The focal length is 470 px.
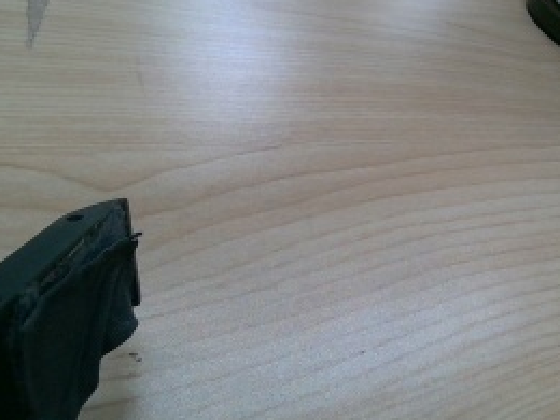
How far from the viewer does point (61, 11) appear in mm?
186

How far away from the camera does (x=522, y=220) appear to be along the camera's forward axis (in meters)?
0.174

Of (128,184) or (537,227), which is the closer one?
(128,184)

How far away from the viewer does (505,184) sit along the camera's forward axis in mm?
185

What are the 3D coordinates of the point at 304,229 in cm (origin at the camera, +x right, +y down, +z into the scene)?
(0.8, 0.6, 14.8)

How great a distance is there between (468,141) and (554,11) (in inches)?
6.28

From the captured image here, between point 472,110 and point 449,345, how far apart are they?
12.4cm

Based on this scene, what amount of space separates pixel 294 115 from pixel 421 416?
114 mm

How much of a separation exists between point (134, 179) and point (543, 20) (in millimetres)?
282

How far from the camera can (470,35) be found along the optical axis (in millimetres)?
260

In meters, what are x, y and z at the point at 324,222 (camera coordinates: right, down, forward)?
(0.014, 0.004, 0.151)

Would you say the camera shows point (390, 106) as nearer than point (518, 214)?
No

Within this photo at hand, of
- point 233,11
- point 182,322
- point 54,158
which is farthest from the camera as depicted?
point 233,11

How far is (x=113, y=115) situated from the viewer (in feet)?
0.521

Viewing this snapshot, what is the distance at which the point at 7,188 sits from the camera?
0.438ft

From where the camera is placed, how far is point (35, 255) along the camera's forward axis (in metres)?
0.071

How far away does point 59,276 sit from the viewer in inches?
2.72

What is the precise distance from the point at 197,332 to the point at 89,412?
0.029m

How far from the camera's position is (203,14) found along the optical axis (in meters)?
0.208

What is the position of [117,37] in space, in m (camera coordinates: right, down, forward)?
(-0.063, -0.067, 0.184)

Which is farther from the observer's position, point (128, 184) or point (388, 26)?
point (388, 26)

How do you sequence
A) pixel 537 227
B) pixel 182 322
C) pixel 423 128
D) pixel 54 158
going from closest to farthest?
1. pixel 182 322
2. pixel 54 158
3. pixel 537 227
4. pixel 423 128

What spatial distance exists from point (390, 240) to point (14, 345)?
0.116 meters
